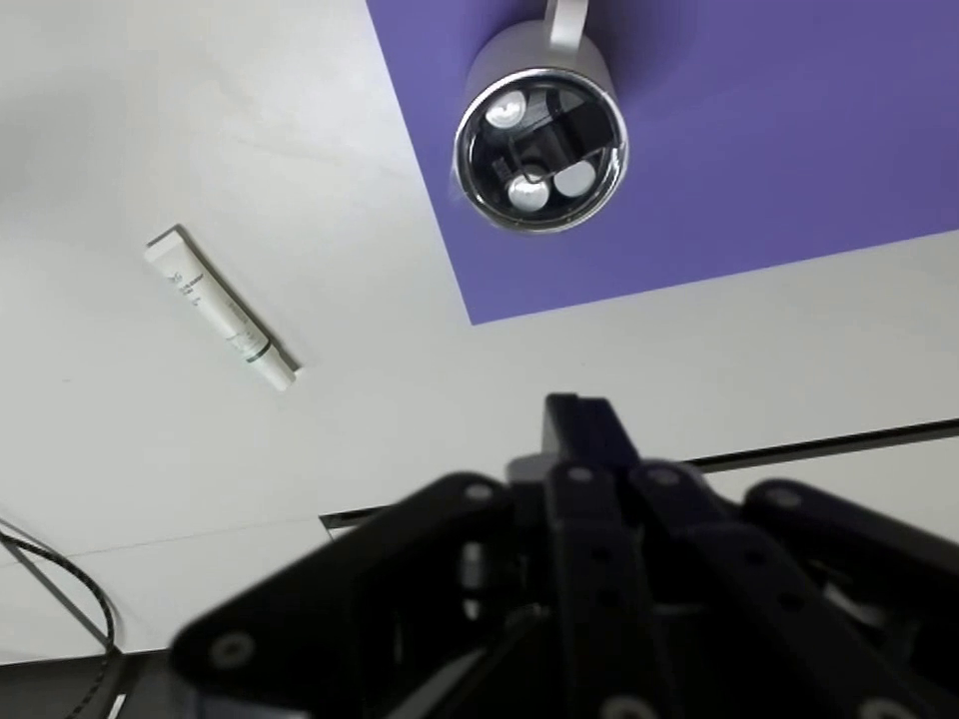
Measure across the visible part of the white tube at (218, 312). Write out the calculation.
Physical size ≈ 14.2 cm
Edge pixels: (157, 239), (283, 390)
Size in pixels = √((283 − 157)² + (390 − 239)²) = 197 px
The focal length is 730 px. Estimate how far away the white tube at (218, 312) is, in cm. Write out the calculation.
Depth = focal length × physical size / size in pixels = 730 × 14.2 / 197 = 52.6 cm
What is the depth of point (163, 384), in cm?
60.2
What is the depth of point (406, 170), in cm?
47.2
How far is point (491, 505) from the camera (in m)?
0.12
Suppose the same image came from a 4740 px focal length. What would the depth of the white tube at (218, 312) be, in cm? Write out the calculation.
Depth = focal length × physical size / size in pixels = 4740 × 14.2 / 197 = 341.7 cm
